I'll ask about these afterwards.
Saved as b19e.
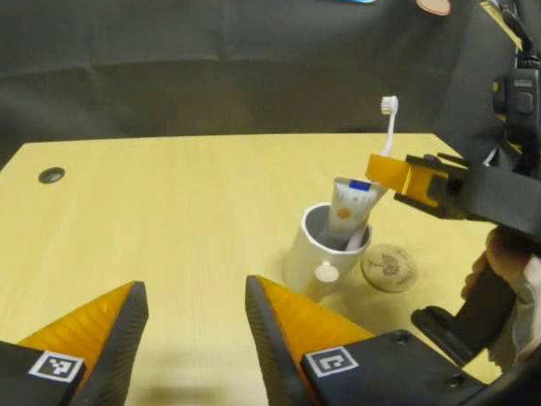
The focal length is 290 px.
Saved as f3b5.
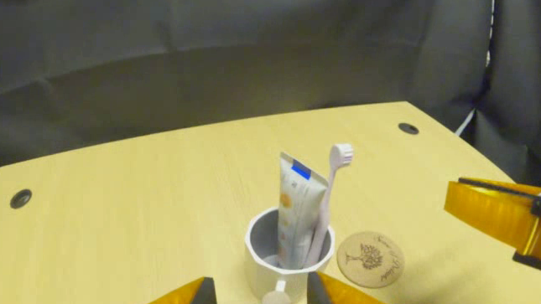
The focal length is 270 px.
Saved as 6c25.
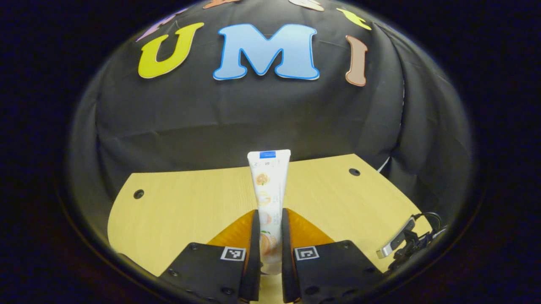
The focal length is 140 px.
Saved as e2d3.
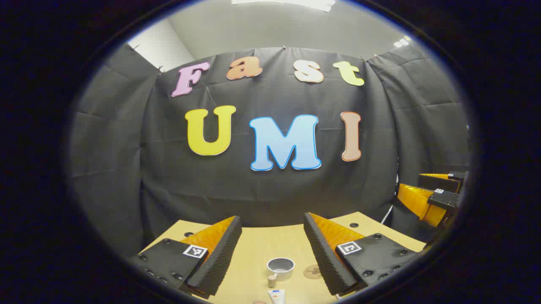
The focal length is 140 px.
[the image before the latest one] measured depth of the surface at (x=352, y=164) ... 605 millimeters
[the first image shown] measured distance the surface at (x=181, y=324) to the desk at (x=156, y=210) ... 229 millimeters
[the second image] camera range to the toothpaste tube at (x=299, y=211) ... 225 millimeters
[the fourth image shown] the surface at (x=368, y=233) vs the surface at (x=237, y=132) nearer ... the surface at (x=368, y=233)
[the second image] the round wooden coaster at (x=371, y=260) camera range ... 326 millimeters
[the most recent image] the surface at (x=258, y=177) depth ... 757 millimeters
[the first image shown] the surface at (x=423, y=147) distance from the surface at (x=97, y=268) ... 898 millimeters
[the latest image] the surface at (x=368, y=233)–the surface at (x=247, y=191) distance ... 733 millimeters
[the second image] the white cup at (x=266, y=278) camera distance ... 222 millimeters
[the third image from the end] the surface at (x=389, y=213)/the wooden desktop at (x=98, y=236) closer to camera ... the wooden desktop at (x=98, y=236)
